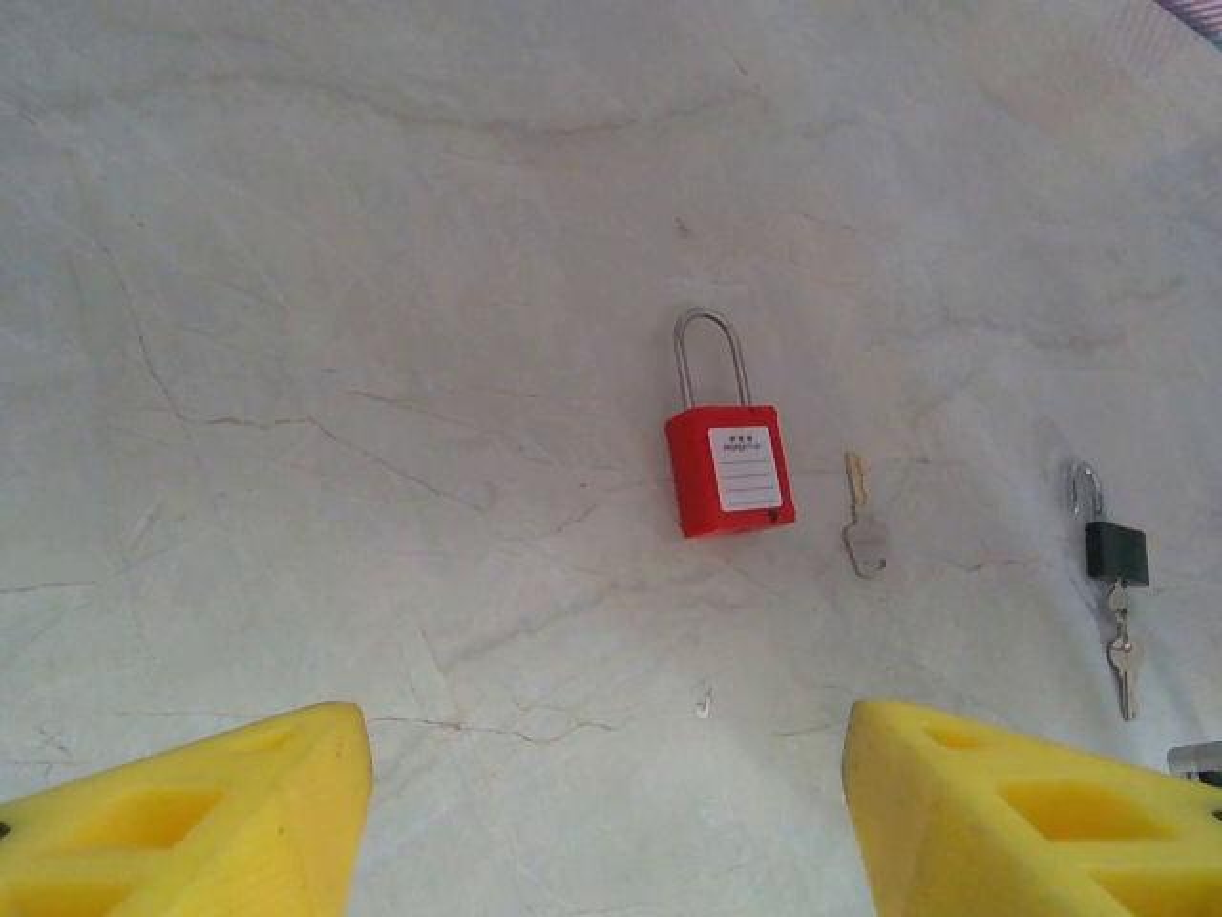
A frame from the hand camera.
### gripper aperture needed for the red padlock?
~41 mm

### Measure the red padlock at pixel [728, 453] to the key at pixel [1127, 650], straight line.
~258 mm

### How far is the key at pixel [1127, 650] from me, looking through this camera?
~369 mm

